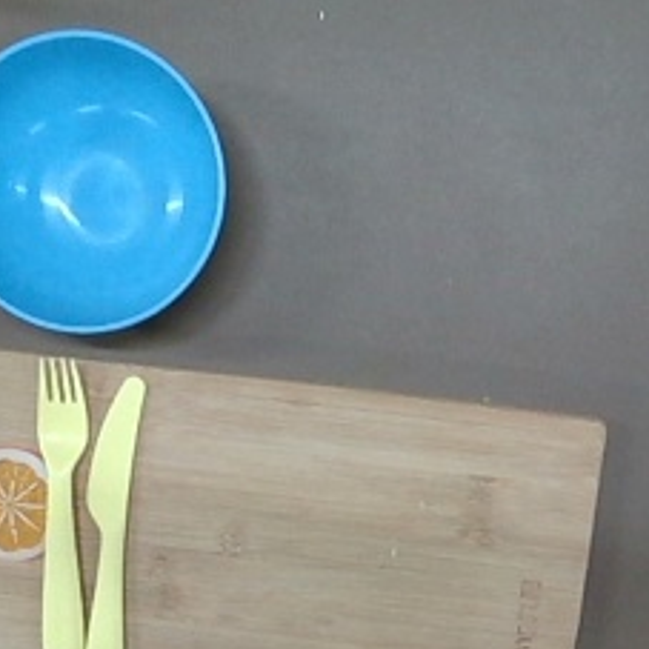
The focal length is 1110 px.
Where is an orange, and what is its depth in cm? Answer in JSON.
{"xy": [1, 484], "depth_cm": 56.7}
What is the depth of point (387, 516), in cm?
55.8
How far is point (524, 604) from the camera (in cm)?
55.9
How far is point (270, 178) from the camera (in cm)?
55.3
